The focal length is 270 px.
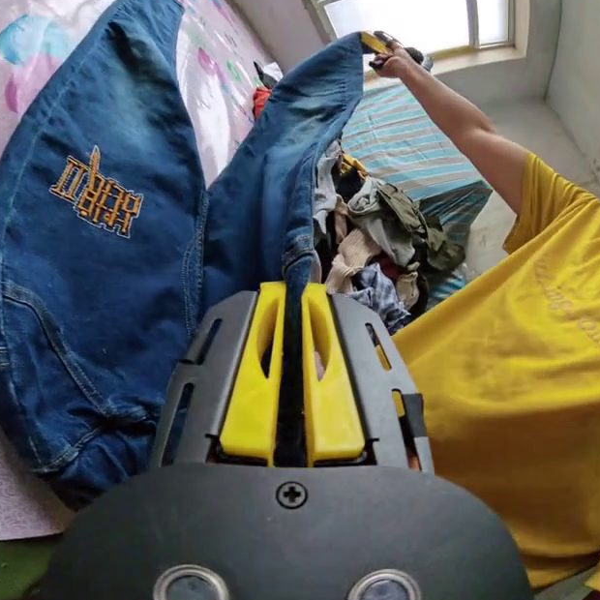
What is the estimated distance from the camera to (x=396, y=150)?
166.0 centimetres

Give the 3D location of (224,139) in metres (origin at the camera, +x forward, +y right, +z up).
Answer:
(0.559, -0.175, 0.376)

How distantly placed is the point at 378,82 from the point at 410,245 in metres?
1.854

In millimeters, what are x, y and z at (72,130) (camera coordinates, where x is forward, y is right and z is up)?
(193, -244, 183)

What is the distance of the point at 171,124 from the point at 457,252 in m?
1.635

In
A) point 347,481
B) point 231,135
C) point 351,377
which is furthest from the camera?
point 231,135

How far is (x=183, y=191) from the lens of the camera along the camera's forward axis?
0.341 meters

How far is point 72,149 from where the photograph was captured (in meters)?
0.197

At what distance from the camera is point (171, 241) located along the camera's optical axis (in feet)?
1.002

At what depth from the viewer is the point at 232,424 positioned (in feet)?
0.220

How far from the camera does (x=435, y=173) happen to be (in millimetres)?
1537

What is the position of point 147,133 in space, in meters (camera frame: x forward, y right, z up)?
(0.300, -0.210, 0.232)

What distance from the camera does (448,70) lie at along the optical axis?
171.1 centimetres

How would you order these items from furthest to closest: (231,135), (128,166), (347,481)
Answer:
1. (231,135)
2. (128,166)
3. (347,481)

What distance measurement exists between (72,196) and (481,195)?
199.8 cm

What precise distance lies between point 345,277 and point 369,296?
0.145 metres

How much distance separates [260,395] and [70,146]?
31.9 centimetres

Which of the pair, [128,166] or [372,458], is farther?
[128,166]

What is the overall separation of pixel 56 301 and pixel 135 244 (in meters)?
0.111

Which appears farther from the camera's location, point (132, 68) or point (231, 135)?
point (231, 135)

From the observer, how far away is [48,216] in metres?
0.177

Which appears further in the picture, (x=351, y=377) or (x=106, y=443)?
(x=106, y=443)

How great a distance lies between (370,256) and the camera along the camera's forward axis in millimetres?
1155
